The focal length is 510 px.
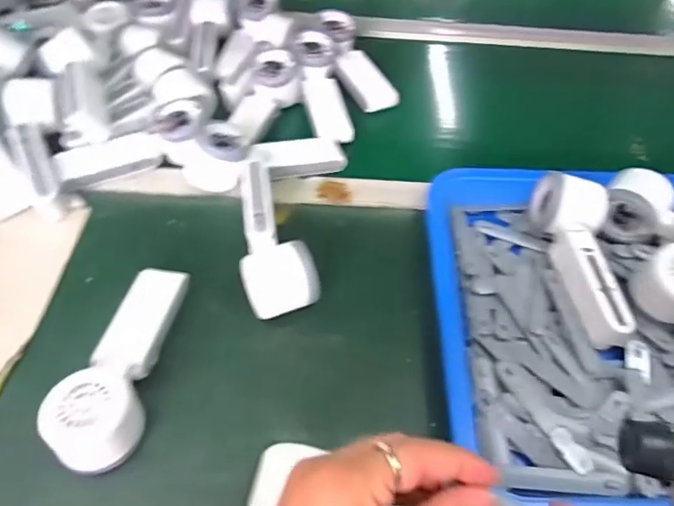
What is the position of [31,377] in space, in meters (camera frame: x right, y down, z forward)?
(-0.253, 0.102, 0.435)

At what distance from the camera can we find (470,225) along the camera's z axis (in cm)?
52.0

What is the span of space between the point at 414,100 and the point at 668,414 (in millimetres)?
1792

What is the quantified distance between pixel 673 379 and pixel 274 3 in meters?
0.660

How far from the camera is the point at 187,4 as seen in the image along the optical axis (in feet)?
2.322

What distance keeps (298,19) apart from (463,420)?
55.1cm

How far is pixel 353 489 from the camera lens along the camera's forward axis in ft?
0.731

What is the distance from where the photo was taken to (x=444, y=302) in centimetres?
44.2

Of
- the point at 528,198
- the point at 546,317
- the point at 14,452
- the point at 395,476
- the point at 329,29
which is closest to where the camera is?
the point at 395,476

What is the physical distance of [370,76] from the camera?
64.9cm

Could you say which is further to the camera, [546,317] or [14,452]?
[546,317]

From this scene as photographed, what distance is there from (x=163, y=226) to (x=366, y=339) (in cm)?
24.4

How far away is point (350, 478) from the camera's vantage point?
0.227 meters

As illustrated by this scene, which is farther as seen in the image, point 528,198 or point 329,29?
point 329,29

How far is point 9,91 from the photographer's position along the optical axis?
540 millimetres

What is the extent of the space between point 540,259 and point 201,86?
44.0 centimetres

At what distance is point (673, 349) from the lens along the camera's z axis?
17.02 inches

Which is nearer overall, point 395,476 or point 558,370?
point 395,476

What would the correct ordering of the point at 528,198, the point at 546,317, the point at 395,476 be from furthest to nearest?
the point at 528,198, the point at 546,317, the point at 395,476

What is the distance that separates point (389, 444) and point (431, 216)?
0.284m

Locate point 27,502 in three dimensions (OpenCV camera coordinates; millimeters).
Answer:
(-223, 178, 384)

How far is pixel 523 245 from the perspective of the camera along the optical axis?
1.636ft

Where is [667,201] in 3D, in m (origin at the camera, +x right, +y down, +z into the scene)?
(0.318, -0.050, 0.483)
